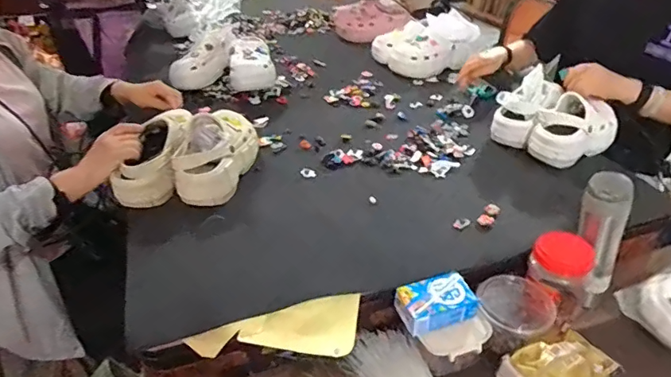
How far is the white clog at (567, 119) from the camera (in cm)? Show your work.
Endpoints: (530, 132), (617, 132)
True span ~ 18.5 cm
Span in the image = 617 - 530 = 87 px
Focal length ~ 490 px
Depth = focal length * true span / span in the image = 490 * 18.5 / 87 = 104.2 cm
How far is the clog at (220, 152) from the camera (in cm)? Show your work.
Endpoints: (215, 110), (215, 206)
True span ~ 18.8 cm
Span in the image = 206 - 110 = 96 px
Depth = focal length * true span / span in the image = 490 * 18.8 / 96 = 96.0 cm
